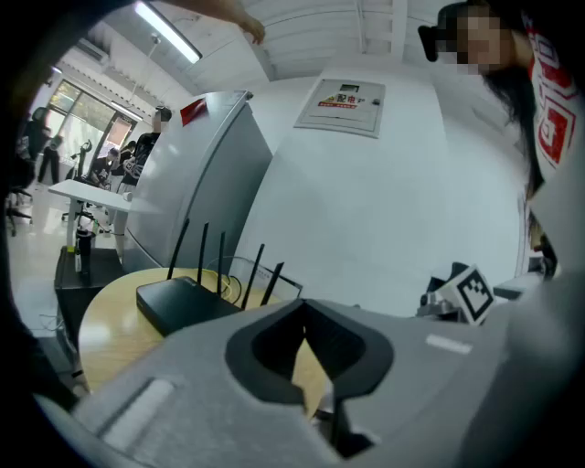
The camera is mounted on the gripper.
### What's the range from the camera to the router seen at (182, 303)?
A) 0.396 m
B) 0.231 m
B) 0.231 m

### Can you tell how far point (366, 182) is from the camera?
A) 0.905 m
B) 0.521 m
B) 0.521 m

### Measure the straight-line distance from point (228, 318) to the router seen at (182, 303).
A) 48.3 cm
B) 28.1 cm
B) 28.1 cm

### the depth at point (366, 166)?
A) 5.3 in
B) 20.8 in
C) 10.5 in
B) 20.8 in

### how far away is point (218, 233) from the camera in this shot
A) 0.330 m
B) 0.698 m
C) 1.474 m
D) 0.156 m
B) 0.698 m

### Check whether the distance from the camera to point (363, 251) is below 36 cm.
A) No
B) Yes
A) No

